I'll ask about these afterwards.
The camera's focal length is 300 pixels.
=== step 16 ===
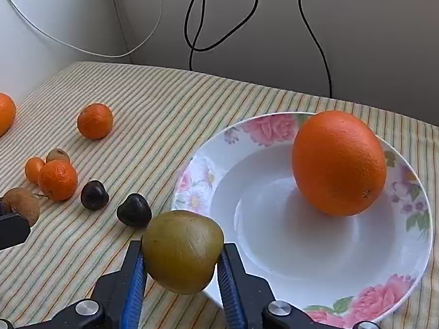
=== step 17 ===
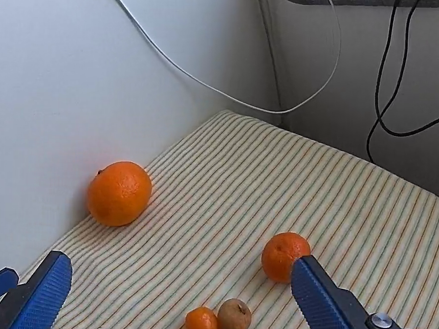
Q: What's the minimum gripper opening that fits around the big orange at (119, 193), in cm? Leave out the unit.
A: 7.2
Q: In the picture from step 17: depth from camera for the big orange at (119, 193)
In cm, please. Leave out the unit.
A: 28.8
